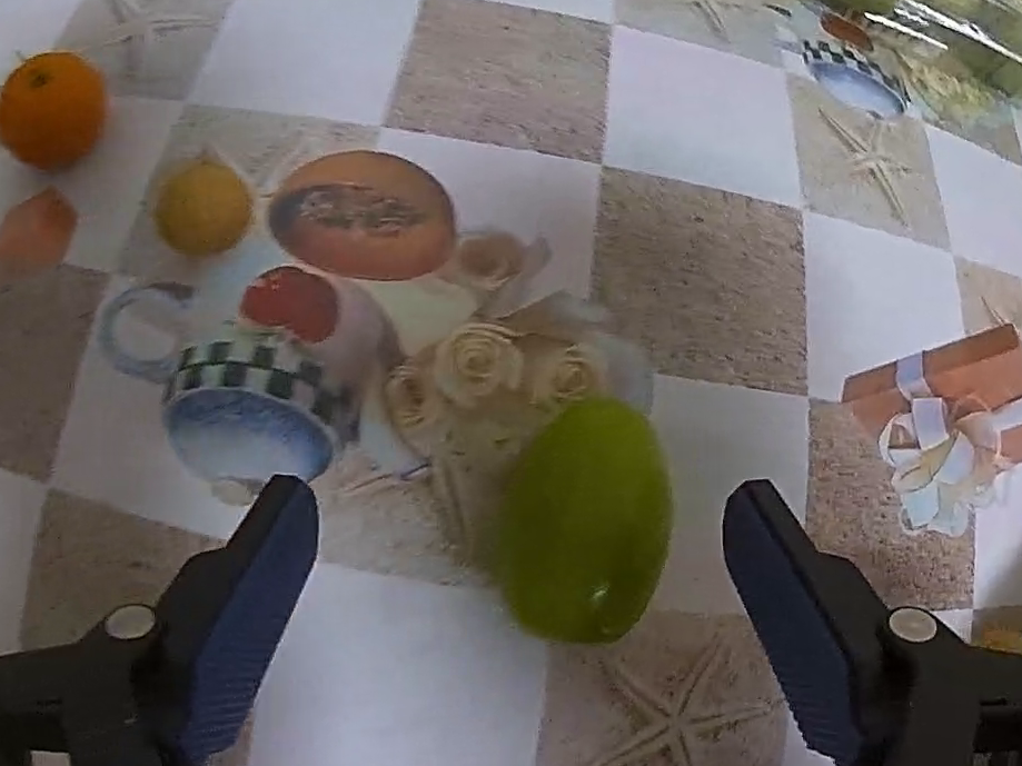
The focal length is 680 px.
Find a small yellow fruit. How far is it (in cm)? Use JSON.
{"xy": [202, 214], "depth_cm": 16.1}
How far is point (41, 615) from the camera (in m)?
0.130
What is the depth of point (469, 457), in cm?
16.4
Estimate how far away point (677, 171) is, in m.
0.205
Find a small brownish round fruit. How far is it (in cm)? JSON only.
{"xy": [55, 98], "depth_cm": 16.0}
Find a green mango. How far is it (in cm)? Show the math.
Pixel: (586, 519)
Edge pixels: (501, 506), (671, 532)
Apparent size = √((671 - 501)² + (532 - 506)²) = 172 px
True size ≈ 3.6 cm
Distance from the camera = focal length × true size / apparent size = 680 × 3.6 / 172 = 14.2 cm
